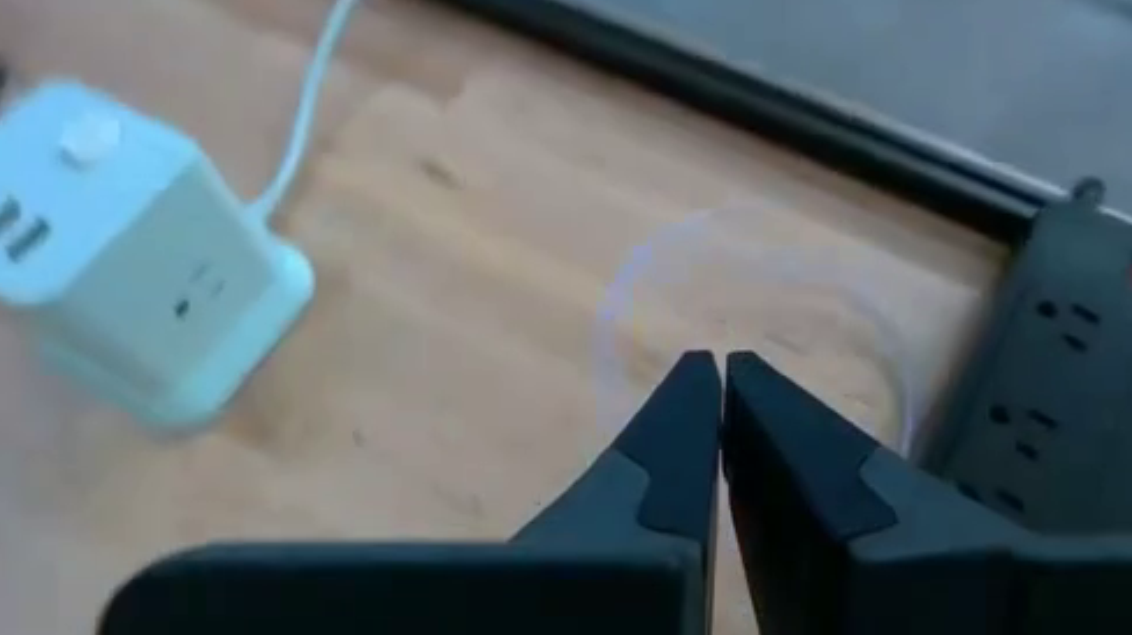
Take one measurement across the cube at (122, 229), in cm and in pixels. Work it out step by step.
Real size ≈ 7.1 cm
Edges: (34, 334), (196, 143)
Apparent size = √((196 − 34)² + (334 − 143)²) = 250 px
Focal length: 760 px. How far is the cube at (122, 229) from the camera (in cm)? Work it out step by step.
Distance from the camera = focal length × real size ÷ apparent size = 760 × 7.1 ÷ 250 = 21.6 cm
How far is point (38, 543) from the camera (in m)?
0.255
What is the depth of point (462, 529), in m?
0.261
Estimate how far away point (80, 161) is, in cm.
23.2
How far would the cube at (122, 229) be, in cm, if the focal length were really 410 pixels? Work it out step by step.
Distance from the camera = focal length × real size ÷ apparent size = 410 × 7.1 ÷ 250 = 11.6 cm
